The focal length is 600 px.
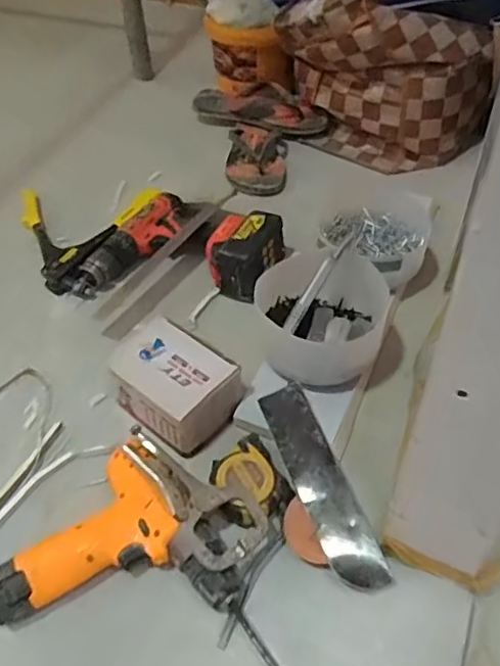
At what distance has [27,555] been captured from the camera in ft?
1.843

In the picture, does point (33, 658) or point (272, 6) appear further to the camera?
point (272, 6)

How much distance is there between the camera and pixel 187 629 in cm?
57.8

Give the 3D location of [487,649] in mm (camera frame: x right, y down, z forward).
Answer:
(219, 291, 566)

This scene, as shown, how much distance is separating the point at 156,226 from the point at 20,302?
22.2cm

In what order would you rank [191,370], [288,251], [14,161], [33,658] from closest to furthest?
[33,658] → [191,370] → [288,251] → [14,161]

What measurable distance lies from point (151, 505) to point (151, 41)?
3.756ft

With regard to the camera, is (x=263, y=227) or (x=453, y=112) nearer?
(x=263, y=227)

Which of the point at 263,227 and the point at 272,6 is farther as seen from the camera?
the point at 272,6

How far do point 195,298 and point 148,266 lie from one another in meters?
0.082

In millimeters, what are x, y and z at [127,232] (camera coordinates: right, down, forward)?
(-176, -145, 866)

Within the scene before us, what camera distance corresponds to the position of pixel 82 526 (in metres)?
0.585

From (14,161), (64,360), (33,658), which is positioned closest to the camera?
(33,658)

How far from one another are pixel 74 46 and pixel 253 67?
0.670 m

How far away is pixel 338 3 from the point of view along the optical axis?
87.7cm

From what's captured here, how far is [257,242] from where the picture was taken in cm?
79.5

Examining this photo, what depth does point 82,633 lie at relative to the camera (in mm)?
565

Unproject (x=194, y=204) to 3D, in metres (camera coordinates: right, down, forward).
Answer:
(-0.085, -0.199, 0.925)

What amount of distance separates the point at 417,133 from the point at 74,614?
84.7 cm

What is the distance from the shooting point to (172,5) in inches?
62.25

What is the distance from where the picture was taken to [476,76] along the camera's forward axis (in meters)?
0.933

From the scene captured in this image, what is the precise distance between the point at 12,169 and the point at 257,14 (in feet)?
2.285

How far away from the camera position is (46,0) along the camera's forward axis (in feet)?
5.231
